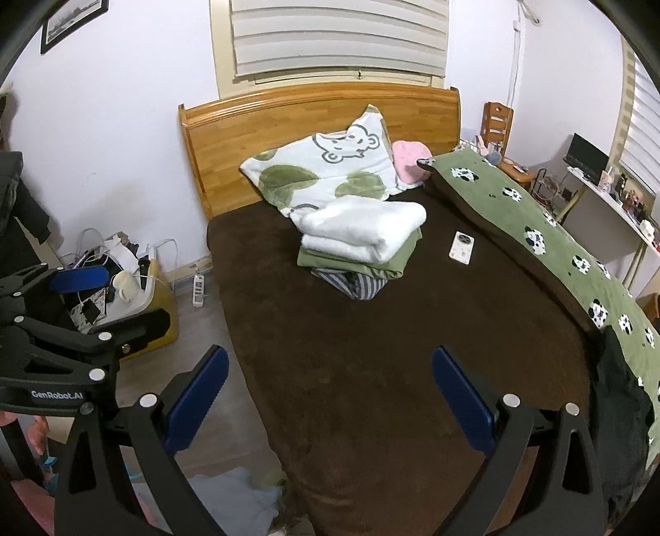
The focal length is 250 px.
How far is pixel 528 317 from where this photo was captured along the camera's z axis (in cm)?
60.4

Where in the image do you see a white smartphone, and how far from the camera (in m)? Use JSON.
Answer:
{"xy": [461, 247], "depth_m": 0.809}

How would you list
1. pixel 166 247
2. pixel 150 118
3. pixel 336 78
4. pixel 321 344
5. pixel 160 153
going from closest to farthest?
pixel 321 344 < pixel 150 118 < pixel 160 153 < pixel 336 78 < pixel 166 247

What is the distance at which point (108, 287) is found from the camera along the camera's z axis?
0.776m

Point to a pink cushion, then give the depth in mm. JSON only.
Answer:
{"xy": [408, 161], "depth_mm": 1075}

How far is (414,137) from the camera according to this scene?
1.138 metres

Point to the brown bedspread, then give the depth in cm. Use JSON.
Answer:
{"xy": [392, 350], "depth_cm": 57.1}

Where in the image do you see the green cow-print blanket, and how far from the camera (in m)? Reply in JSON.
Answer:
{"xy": [536, 222], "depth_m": 0.714}

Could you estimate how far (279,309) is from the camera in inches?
25.81

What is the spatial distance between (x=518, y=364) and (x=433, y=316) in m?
0.291

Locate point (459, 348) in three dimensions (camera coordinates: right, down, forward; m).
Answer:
(0.331, 0.182, 0.562)

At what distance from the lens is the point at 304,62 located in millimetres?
756

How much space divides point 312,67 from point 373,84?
28.5cm

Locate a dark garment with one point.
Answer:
(623, 408)

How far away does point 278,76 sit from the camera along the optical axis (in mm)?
780

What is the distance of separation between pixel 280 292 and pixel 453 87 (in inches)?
59.04

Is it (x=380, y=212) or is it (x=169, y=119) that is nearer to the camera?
(x=380, y=212)

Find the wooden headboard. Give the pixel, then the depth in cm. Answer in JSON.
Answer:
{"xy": [288, 119], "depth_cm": 85.3}

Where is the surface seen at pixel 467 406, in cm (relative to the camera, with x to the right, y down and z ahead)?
(5.1, 4.7, 7.4)

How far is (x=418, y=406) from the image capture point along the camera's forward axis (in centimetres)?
47.3

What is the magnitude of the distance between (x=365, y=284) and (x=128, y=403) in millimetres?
1184

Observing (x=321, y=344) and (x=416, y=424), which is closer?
(x=416, y=424)

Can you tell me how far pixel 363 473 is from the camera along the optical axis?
1.243ft
